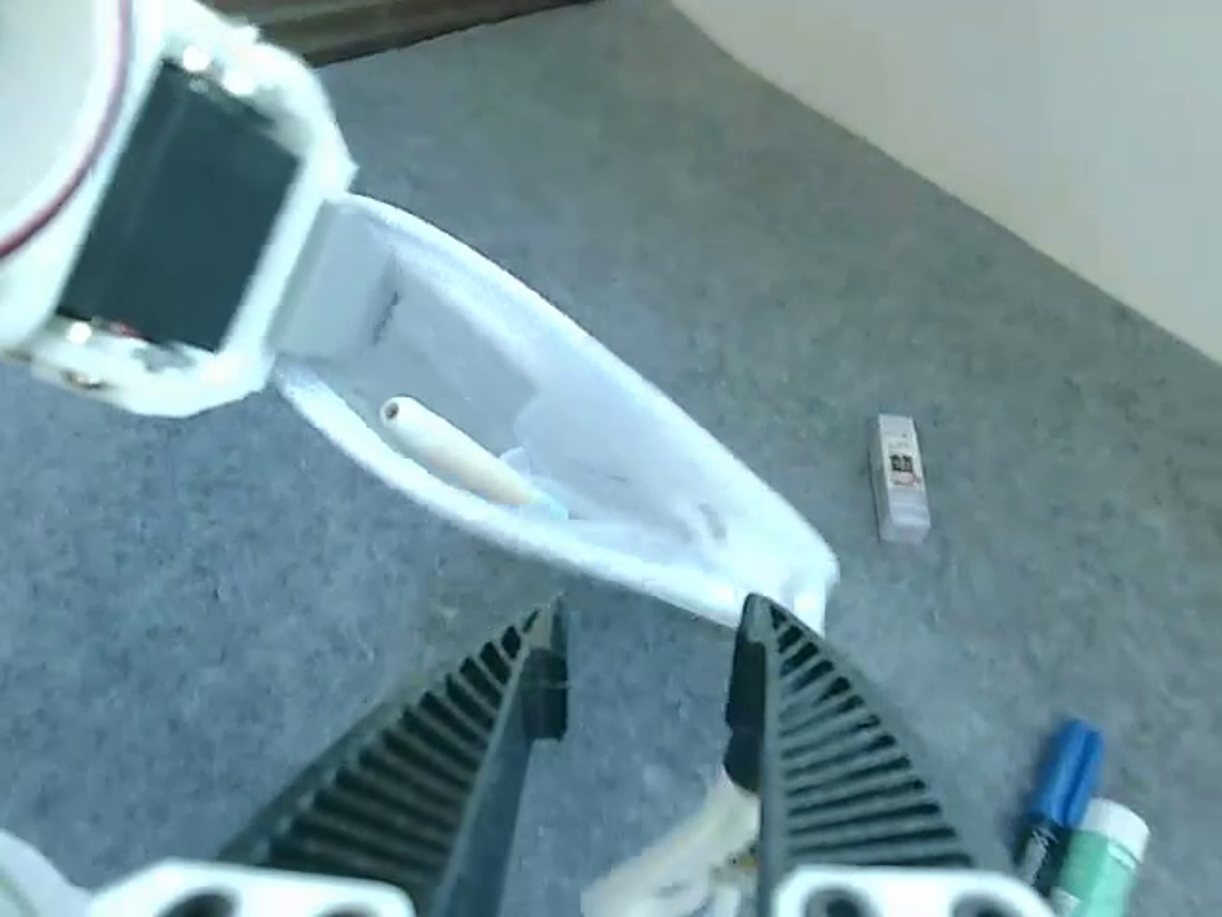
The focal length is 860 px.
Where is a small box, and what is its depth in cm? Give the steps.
Pixel: (896, 478)
Edges: (873, 482), (922, 475)
Size in pixels = √((922 − 873)² + (482 − 475)²) = 49 px
True size ≈ 2.0 cm
Depth = focal length × true size / size in pixels = 860 × 2.0 / 49 = 35.1 cm
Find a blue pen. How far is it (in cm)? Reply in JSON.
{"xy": [1058, 772], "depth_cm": 29.4}
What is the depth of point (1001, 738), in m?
0.30
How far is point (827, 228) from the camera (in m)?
0.48
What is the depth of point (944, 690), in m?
0.31
